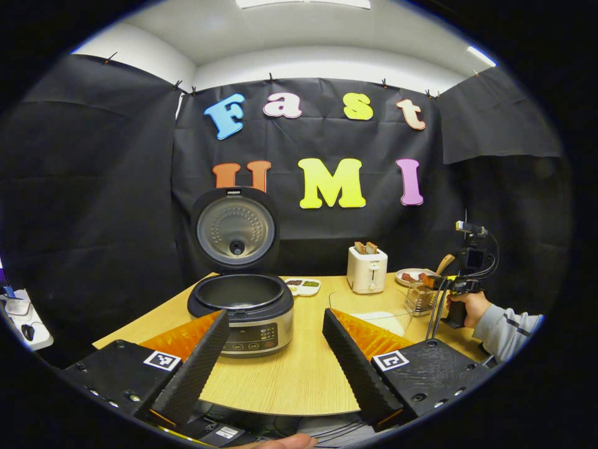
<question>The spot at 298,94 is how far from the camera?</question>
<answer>Maybe 0.948 m.</answer>
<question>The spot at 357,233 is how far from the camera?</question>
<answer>Maybe 0.942 m.</answer>
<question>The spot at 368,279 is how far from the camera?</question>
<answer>Maybe 0.618 m.</answer>
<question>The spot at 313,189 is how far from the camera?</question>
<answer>Maybe 0.956 m.</answer>
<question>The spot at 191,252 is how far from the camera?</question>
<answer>Maybe 0.962 m.</answer>
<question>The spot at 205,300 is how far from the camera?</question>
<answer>Maybe 0.320 m.</answer>
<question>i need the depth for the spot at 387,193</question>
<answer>0.920 m from the camera.</answer>
